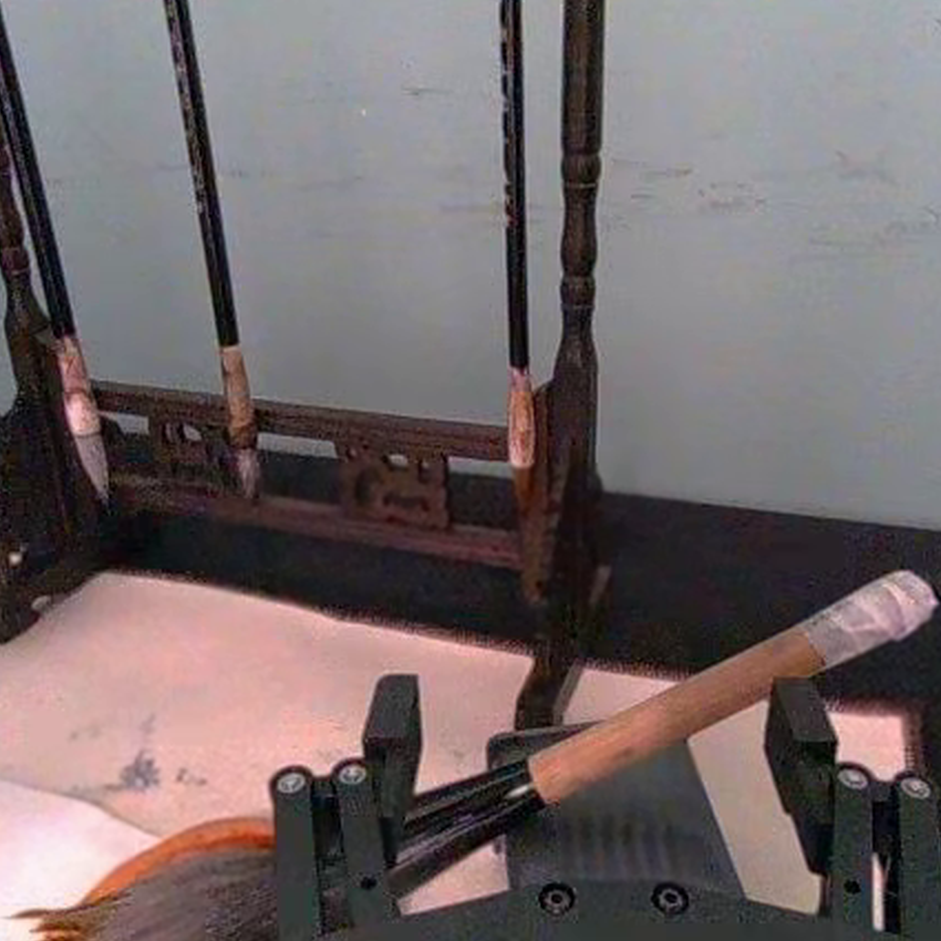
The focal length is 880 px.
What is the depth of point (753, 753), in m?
0.320
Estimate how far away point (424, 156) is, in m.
0.467
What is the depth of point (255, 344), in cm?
55.0
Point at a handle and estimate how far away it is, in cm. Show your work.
Location: (897, 603)
Edge pixels: (534, 786), (928, 589)
Size in the image = sqrt((928 - 534)^2 + (786 - 589)^2) = 441 px
Physical size ≈ 11.4 cm
Distance = focal length * physical size / size in the image = 880 * 11.4 / 441 = 22.7 cm
